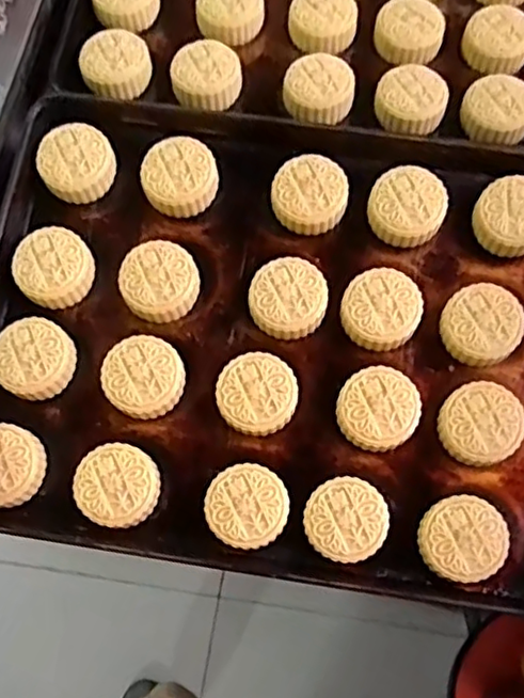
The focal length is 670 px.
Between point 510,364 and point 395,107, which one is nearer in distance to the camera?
point 510,364

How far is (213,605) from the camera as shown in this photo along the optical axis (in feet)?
4.230

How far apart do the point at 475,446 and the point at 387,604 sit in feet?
2.818

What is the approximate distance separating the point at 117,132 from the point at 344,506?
403mm

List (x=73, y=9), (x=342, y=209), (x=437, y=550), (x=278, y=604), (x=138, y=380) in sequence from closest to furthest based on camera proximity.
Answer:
(x=437, y=550)
(x=138, y=380)
(x=342, y=209)
(x=73, y=9)
(x=278, y=604)

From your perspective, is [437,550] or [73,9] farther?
[73,9]

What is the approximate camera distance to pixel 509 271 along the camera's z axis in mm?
607

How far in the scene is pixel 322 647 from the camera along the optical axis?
50.13 inches

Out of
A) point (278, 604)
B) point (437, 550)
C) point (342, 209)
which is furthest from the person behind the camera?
point (278, 604)

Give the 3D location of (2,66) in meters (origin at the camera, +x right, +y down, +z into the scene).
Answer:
(-0.250, -0.268, 0.691)

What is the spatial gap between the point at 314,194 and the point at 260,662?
3.244ft

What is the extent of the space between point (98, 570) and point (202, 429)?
86.7 centimetres

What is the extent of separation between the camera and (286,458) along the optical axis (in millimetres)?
565

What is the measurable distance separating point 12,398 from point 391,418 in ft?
1.062

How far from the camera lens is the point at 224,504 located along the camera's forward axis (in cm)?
52.5

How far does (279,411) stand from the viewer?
0.549 meters

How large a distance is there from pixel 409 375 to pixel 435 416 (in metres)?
0.042

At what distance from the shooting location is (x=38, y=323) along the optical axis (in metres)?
0.582

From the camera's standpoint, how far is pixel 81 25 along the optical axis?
72.1 centimetres

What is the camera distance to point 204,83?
0.679m

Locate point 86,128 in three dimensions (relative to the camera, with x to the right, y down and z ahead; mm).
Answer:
(-158, -196, 641)

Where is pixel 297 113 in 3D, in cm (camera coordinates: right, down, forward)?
(3.5, -22.4, 67.9)

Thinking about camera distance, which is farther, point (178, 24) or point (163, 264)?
point (178, 24)
